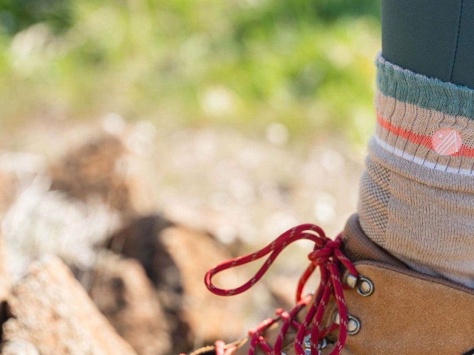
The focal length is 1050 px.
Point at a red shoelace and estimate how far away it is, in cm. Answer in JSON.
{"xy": [288, 320], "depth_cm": 63.1}
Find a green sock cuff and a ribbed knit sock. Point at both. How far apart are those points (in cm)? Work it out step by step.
Green sock cuff: at (460, 97), depth ≈ 53.8 cm
Ribbed knit sock: at (449, 173), depth ≈ 55.3 cm
Difference in the image plane ≈ 3.9 cm
Depth difference = 55.3 − 53.8 = 1.5 cm
Distance = √(difference in the image plane² + depth difference²) = √(3.9² + 1.5²) = 4.2 cm
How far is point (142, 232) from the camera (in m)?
0.942
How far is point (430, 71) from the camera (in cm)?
54.1
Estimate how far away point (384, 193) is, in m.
0.580
